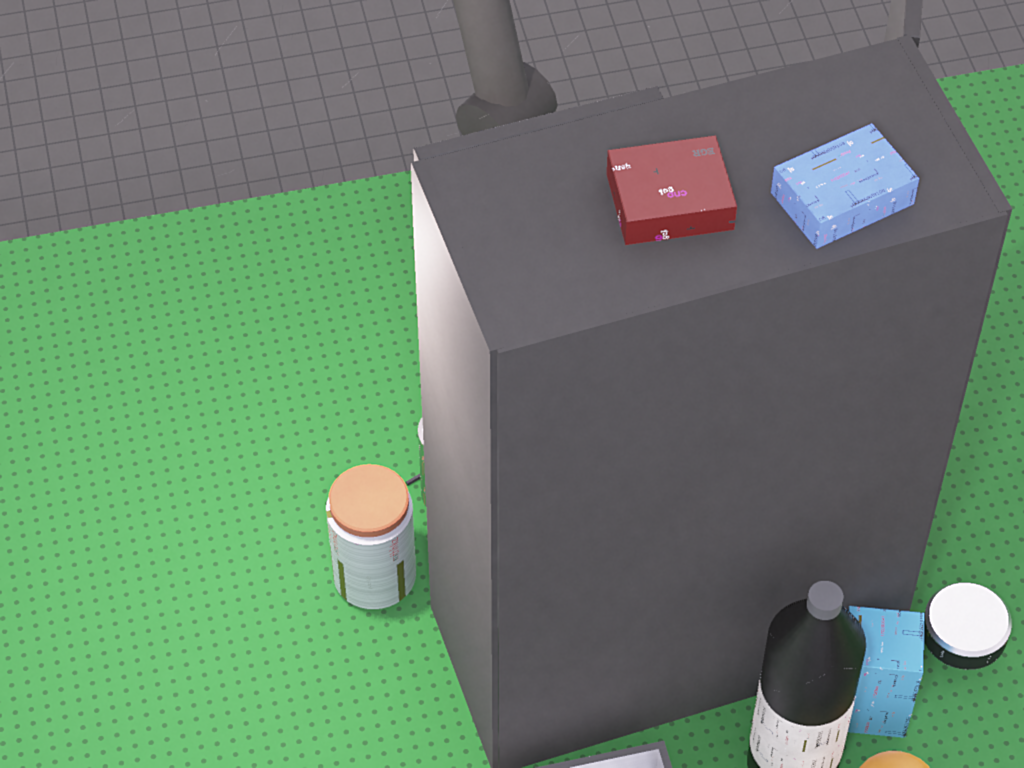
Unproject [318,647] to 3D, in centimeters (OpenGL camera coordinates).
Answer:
(-19.2, -26.1, -252.0)

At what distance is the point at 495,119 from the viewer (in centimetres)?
265.8

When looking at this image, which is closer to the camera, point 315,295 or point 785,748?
point 785,748

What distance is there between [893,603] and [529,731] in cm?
36.9

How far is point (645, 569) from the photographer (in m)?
2.217

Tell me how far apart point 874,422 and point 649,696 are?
41.4 centimetres

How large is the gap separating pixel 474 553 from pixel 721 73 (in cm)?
200.1

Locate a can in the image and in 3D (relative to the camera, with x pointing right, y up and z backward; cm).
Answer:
[966, 625], at (44.6, -23.7, -249.6)

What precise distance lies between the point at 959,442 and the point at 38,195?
1758 mm

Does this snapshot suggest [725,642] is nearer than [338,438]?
Yes

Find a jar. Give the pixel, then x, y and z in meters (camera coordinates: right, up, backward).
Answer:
[371, 536], at (-0.135, -0.146, -2.435)

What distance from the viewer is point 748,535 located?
87.79 inches

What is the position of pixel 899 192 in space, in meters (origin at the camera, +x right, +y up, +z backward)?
(0.296, 0.146, -1.944)

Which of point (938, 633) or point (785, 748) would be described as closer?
point (785, 748)

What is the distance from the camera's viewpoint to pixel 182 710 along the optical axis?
8.131 ft

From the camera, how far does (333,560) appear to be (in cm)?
251.0

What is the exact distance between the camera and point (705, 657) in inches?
94.02

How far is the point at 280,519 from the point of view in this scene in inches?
102.64

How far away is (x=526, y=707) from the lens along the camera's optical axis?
2.348m
